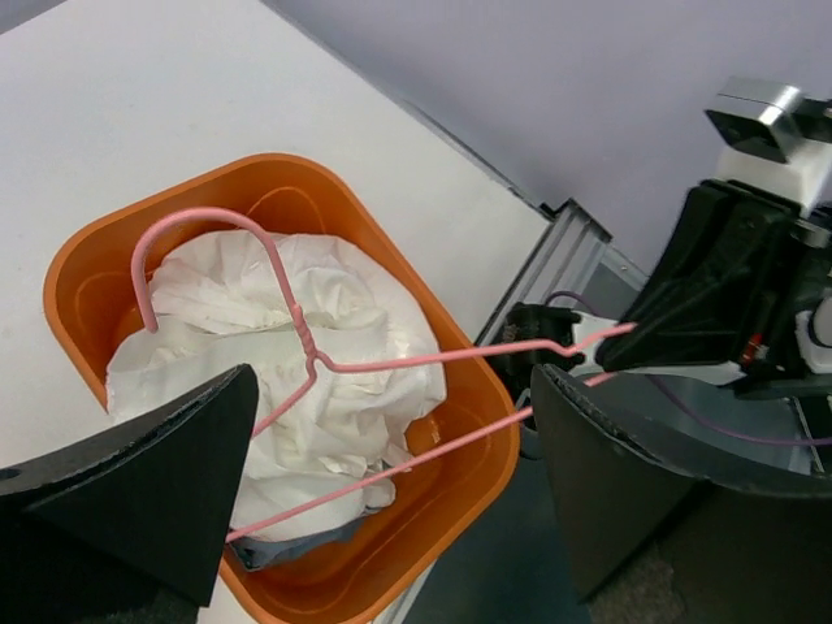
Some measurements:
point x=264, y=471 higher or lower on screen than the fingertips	lower
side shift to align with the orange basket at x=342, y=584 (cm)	left 6.1
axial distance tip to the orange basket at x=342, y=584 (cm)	2.4
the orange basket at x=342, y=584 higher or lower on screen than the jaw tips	lower
